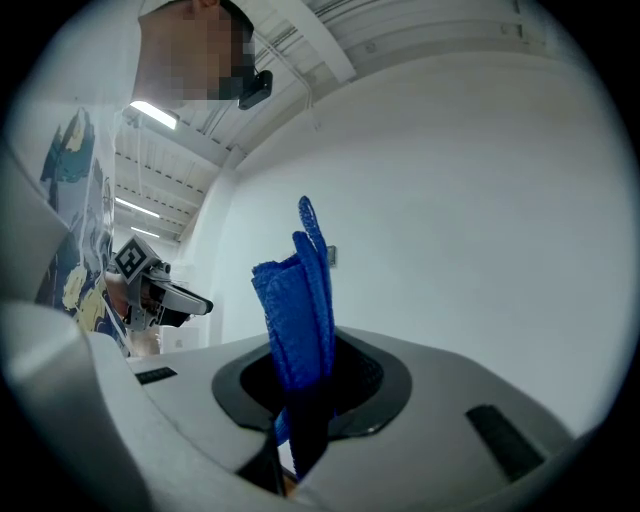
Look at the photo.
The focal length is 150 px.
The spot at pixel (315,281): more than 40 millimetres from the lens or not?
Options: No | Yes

Yes

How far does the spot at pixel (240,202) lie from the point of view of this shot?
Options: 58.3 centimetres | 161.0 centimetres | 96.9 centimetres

161.0 centimetres

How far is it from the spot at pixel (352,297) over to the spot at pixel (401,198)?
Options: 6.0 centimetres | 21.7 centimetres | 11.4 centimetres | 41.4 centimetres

41.4 centimetres

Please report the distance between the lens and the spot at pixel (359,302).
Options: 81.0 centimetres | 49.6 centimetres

49.6 centimetres

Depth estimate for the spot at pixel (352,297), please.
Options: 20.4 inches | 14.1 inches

20.4 inches

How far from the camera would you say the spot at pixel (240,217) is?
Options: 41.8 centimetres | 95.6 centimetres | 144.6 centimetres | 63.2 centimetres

144.6 centimetres

